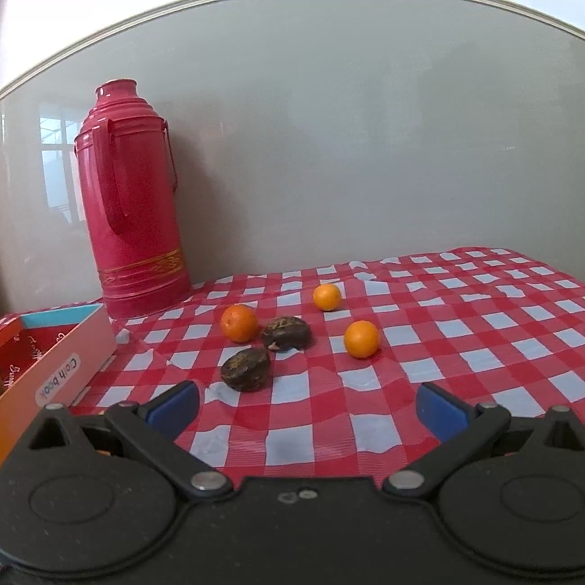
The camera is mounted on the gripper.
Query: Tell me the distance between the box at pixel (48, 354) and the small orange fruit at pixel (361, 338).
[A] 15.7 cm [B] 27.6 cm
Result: [B] 27.6 cm
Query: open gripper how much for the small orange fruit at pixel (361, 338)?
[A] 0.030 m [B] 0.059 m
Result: [A] 0.030 m
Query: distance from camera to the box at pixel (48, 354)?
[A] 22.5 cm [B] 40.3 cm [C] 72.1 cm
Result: [A] 22.5 cm
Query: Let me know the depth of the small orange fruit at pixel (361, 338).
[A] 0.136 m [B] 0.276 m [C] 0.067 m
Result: [B] 0.276 m
